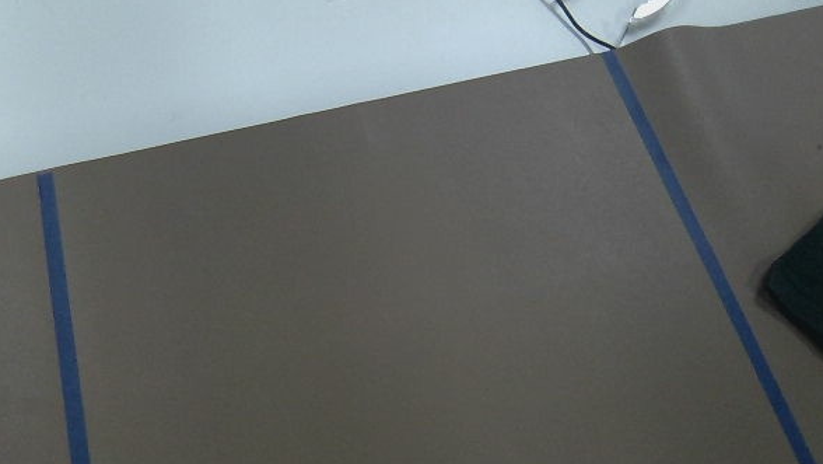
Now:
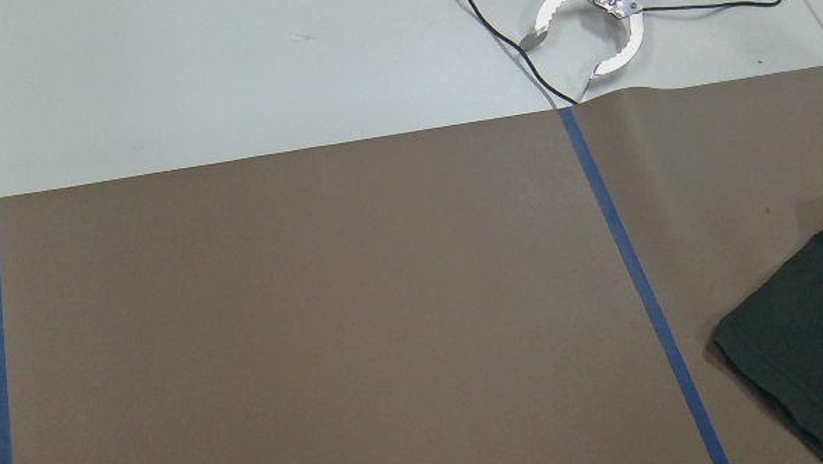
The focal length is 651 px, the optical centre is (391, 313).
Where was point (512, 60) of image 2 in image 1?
[548, 9]
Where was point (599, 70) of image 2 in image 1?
[637, 14]
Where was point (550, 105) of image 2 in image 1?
[589, 52]
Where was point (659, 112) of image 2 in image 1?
[706, 52]
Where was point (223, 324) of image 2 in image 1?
[278, 282]
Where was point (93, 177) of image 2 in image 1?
[136, 146]
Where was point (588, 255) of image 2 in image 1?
[637, 200]
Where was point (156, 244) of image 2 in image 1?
[207, 206]
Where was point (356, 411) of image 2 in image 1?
[412, 362]
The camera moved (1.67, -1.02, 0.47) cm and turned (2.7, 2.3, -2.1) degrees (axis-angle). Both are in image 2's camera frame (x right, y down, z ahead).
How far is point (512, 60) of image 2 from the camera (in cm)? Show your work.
Same point in image 1: (548, 9)
Lens distortion: small
With the camera's turn undone = (548, 9) rotated by (-2.7, -2.3, 2.1) degrees = (528, 53)
Disparity in x = 528 - 512 = 16 px
Pixels from centre = 528 - 391 = 137 px
Depth = (focal length × move right - pixels from centre × move ahead) / disparity = (651 × 1.67 - 137 × 0.47) / 16 = (1087.17 - 64.39) / 16 = 1022.78 / 16 = 63.9 cm
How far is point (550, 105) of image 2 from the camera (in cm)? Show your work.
Same point in image 1: (589, 52)
Lens distortion: small
With the camera's turn undone = (589, 52) rotated by (-2.7, -2.3, 2.1) degrees = (566, 96)
Disparity in x = 566 - 550 = 16 px
Pixels from centre = 566 - 391 = 175 px
Depth = (focal length × move right - pixels from centre × move ahead) / disparity = (651 × 1.67 - 175 × 0.47) / 16 = (1087.17 - 82.25) / 16 = 1004.92 / 16 = 62.8 cm
